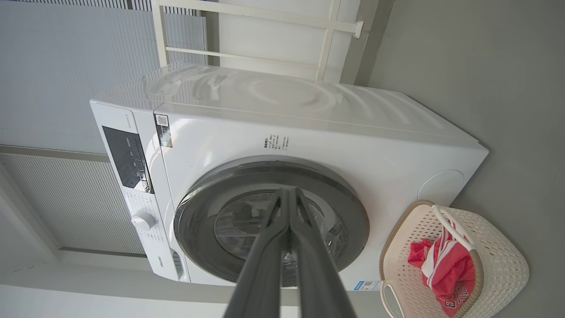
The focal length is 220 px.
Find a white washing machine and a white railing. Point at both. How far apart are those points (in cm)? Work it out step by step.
White washing machine: pixel (220, 135), depth ≈ 43.3 cm
White railing: pixel (328, 23), depth ≈ 112.2 cm
Offset in the image plane ≈ 80.9 cm
Depth offset = 112.2 − 43.3 = 68.9 cm
Distance = √(offset in the image plane² + depth offset²) = √(80.9² + 68.9²) = 106.3 cm
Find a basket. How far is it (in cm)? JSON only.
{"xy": [501, 265], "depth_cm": 33.6}
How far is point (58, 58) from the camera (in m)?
1.162
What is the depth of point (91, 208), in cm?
177.4
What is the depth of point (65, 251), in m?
2.058
